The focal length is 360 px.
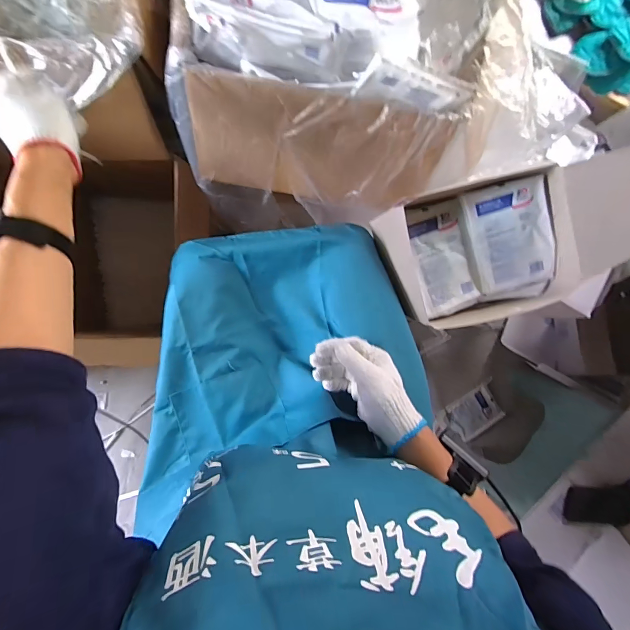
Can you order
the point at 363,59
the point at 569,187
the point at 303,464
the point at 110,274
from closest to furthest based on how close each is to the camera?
the point at 303,464 < the point at 363,59 < the point at 569,187 < the point at 110,274

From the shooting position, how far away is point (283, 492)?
0.982 feet

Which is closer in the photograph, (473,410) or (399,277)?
(399,277)

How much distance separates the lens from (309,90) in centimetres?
49.5

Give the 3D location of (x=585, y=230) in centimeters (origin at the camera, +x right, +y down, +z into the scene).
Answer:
(42.3, -13.2, 56.3)

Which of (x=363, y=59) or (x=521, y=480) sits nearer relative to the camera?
(x=363, y=59)

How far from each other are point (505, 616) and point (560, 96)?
1217 millimetres

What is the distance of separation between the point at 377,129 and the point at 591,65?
91.2cm

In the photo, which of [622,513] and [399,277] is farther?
[622,513]

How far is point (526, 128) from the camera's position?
0.59m

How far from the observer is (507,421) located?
3.768ft

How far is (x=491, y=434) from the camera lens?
121.3 centimetres

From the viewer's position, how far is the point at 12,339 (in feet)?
0.92

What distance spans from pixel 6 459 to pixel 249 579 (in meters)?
0.17

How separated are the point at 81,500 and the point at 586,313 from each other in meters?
0.92

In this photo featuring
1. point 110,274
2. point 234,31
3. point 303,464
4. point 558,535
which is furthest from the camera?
point 110,274

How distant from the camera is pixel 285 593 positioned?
211 millimetres

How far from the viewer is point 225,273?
0.55m

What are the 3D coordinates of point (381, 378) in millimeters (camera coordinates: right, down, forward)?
(81, 77, 437)

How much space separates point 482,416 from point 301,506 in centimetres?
101.9

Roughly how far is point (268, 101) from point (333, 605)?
56.2cm

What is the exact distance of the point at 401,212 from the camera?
0.55 metres

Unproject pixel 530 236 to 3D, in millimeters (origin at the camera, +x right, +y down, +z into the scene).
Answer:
(369, -133, 614)
